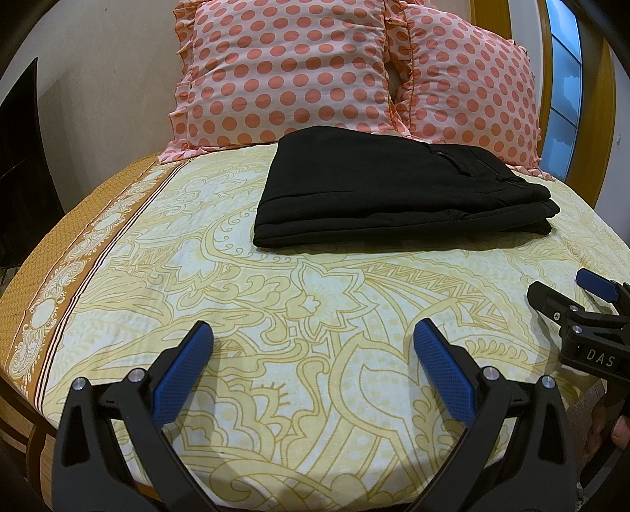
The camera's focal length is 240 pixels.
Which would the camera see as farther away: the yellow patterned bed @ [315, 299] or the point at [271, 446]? The yellow patterned bed @ [315, 299]
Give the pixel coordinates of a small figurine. There isn't a small figurine in this view.
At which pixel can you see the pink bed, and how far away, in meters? There isn't a pink bed in this view.
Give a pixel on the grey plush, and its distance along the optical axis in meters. No grey plush in view, so I can't say.
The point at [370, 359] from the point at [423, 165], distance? About 0.224 meters
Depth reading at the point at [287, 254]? About 0.166 meters
